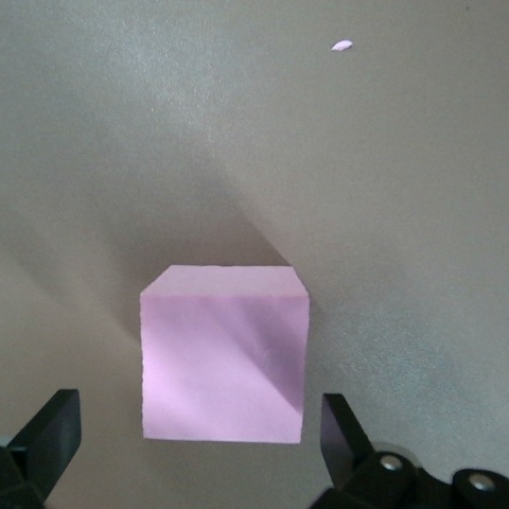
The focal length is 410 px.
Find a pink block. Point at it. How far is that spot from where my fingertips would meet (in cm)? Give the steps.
Where the fingertips would meet: pixel (201, 414), depth: about 16.4 cm
Pink block: pixel (225, 329), depth: about 15.2 cm
Forward = object depth - fingertip depth = 15.2 - 16.4 = -1.2 cm
Right of the fingertips: about 1.0 cm
Down from the fingertips: about -3.6 cm
Straight-line distance = sqrt(forward^2 + right^2 + down^2) = sqrt((-1.2)^2 + 1.0^2 + (-3.6)^2) = 3.9 cm
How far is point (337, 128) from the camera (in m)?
0.195
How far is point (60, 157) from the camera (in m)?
0.202
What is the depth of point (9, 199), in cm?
20.6
